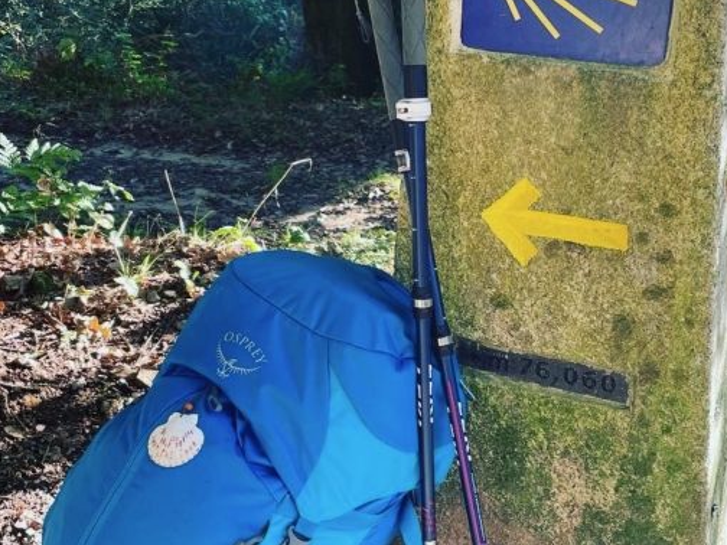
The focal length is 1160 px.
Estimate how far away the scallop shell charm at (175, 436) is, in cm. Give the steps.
Opposite edges: (147, 440), (204, 440)
Physical size ~ 10.8 cm
Size in pixels = 204 - 147 = 57 px
Depth = focal length * physical size / size in pixels = 1160 * 10.8 / 57 = 219.8 cm
